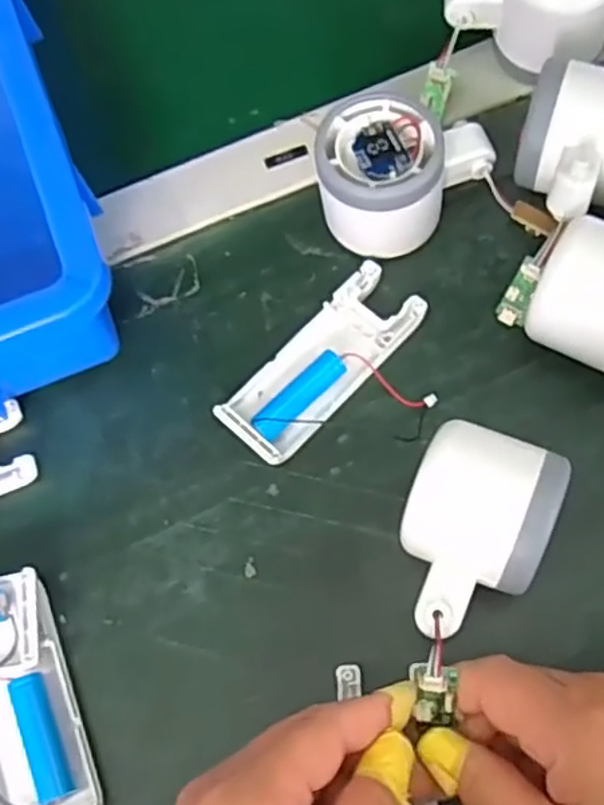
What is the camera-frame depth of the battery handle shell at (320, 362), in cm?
35.1
